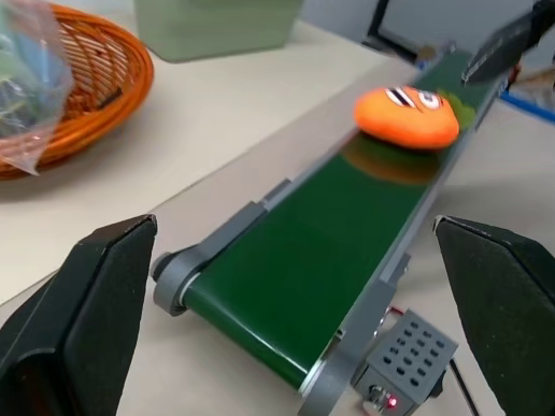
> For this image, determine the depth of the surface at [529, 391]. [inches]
2.8 inches.
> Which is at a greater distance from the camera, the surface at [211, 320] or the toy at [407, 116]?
The toy at [407, 116].
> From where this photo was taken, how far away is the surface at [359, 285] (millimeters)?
255 millimeters.
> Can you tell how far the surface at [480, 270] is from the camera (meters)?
0.086 meters.
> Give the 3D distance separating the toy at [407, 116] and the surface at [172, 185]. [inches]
8.3 inches.
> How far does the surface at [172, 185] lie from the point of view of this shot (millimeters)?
367 millimeters.
